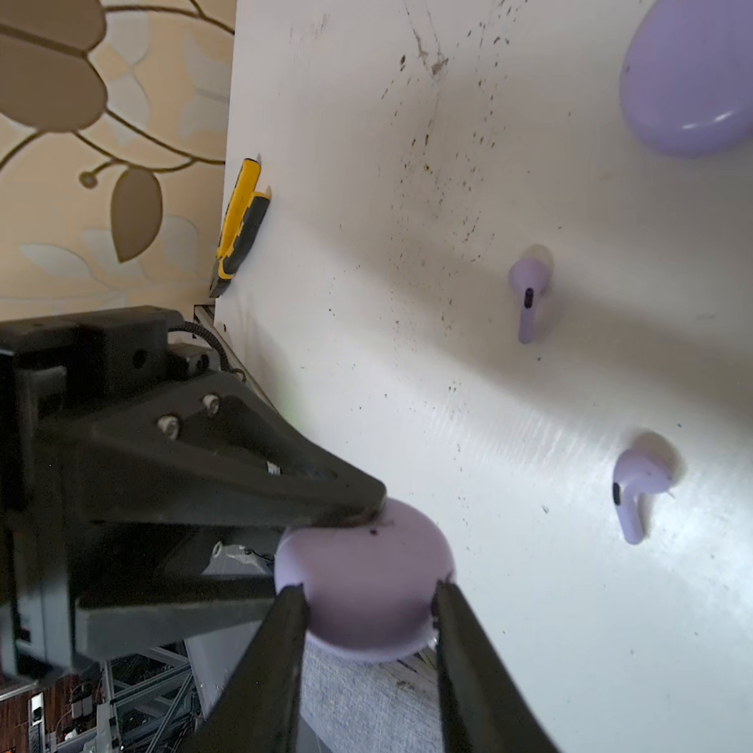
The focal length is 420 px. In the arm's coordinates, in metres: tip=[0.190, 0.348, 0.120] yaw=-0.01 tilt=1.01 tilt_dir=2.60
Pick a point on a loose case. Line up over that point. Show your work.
Loose case: at (731, 72)
Where the gripper would land: (365, 608)
Offset right in the picture ≈ 0.042 m
Offset up in the picture ≈ 0.122 m
Picture right, in the arm's axes = (cos(yaw), sin(yaw)) = (cos(-0.01), sin(-0.01)) = (1.000, -0.010)
Picture up, in the arm's axes = (-sin(yaw), cos(yaw)) = (0.010, 1.000)
Move = offset right * picture right + offset up * picture up = 0.042 * (1.000, -0.010) + 0.122 * (0.010, 1.000) = (0.043, 0.122) m
Goal = tip + move = (0.190, 0.348) + (0.043, 0.122) = (0.233, 0.470) m
Distance to move = sqrt(0.043^2 + 0.122^2) = 0.129 m
Lined up already (within 0.02 m)? 0.129 >= 0.02, so no
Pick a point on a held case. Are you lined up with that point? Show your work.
Held case: at (365, 562)
Where the gripper would land: (365, 608)
Offset right in the picture ≈ -0.008 m
Offset up in the picture ≈ 0.005 m
Picture right, in the arm's axes = (cos(yaw), sin(yaw)) = (cos(-0.01), sin(-0.01)) = (1.000, -0.010)
Picture up, in the arm's axes = (-sin(yaw), cos(yaw)) = (0.010, 1.000)
Move = offset right * picture right + offset up * picture up = -0.008 * (1.000, -0.010) + 0.005 * (0.010, 1.000) = (-0.008, 0.005) m
Goal = tip + move = (0.190, 0.348) + (-0.008, 0.005) = (0.182, 0.353) m
Distance to move = sqrt((-0.008)^2 + 0.005^2) = 0.009 m
Lined up (within 0.02 m)? 0.009 < 0.02, so yes
